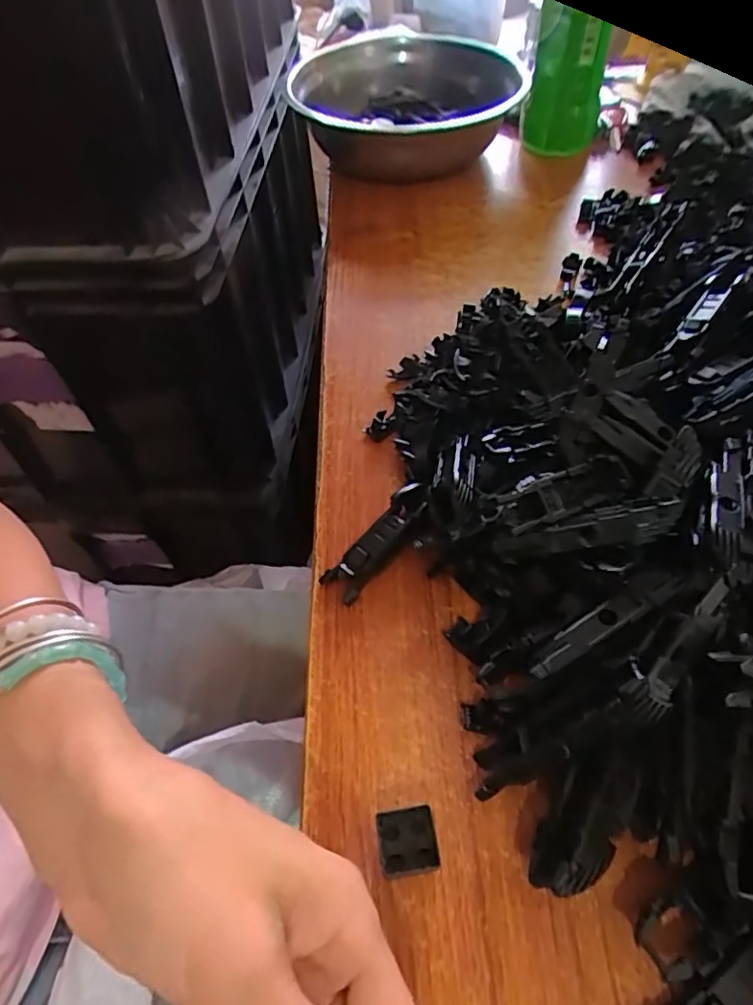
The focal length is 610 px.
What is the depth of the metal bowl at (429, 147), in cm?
52.2
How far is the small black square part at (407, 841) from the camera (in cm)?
21.4
